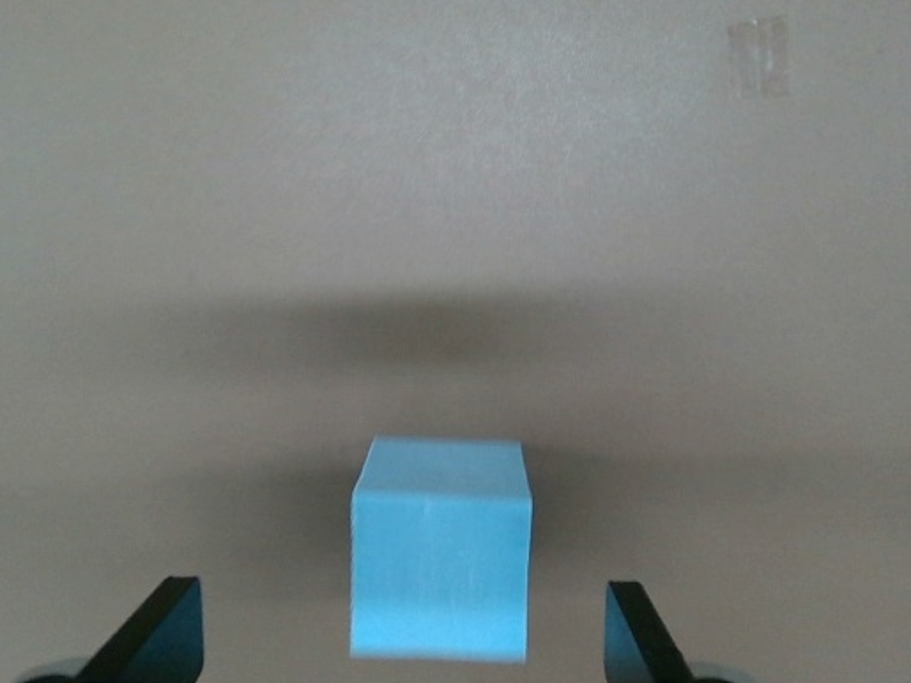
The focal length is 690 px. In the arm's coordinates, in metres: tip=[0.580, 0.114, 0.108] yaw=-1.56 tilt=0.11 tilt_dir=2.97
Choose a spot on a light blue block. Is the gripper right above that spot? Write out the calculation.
Light blue block: pixel (441, 549)
Going straight down, the gripper lands at: (422, 481)
Error right in the picture ≈ 0.006 m
Error up in the picture ≈ -0.021 m
Picture right, in the arm's axes = (cos(yaw), sin(yaw)) = (cos(-1.56), sin(-1.56)) = (0.011, -1.000)
Picture up, in the arm's axes = (-sin(yaw), cos(yaw)) = (1.000, 0.011)
Move = error right * picture right + error up * picture up = 0.006 * (0.011, -1.000) + (-0.021) * (1.000, 0.011) = (-0.021, -0.006) m
New position = tip + move = (0.580, 0.114) + (-0.021, -0.006) = (0.559, 0.108) m
Length of the move = sqrt((-0.021)^2 + (-0.006)^2) = 0.022 m
Lined up (within 0.02 m)? 0.022 >= 0.02, so no
